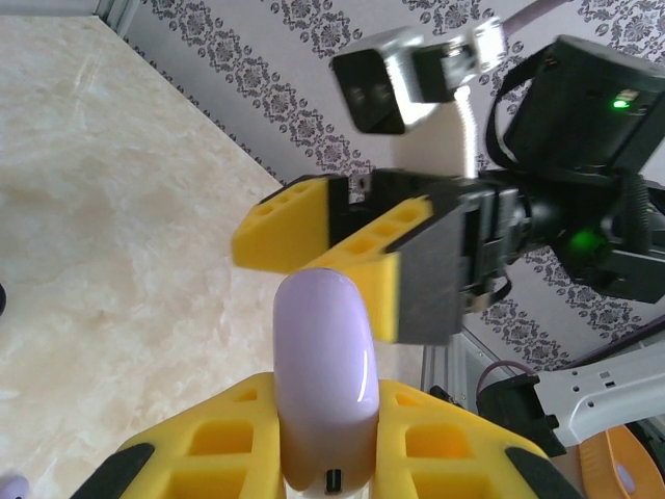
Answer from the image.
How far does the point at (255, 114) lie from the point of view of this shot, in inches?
27.2 in
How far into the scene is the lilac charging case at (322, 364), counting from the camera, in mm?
72 mm
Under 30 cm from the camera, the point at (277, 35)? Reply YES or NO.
NO
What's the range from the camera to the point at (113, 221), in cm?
40.2 cm
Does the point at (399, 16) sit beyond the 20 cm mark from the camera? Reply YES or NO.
YES
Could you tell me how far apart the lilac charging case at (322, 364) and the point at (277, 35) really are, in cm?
65.9 cm
